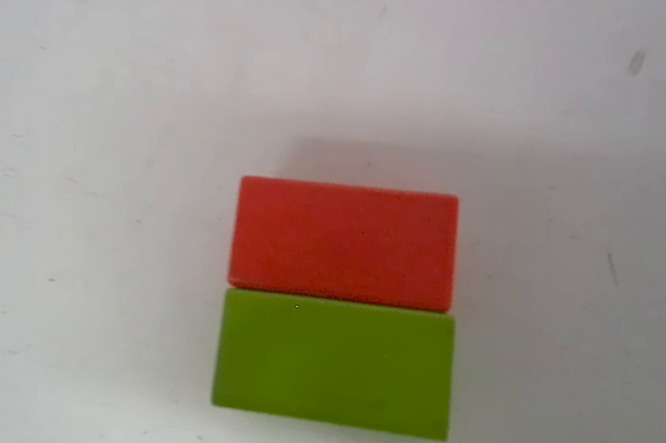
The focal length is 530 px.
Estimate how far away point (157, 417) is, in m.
0.170
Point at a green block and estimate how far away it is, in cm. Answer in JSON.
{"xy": [332, 361], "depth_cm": 13.7}
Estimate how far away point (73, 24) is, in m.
0.202
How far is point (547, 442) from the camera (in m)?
0.154
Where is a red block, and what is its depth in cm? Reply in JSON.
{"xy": [342, 243], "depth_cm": 14.2}
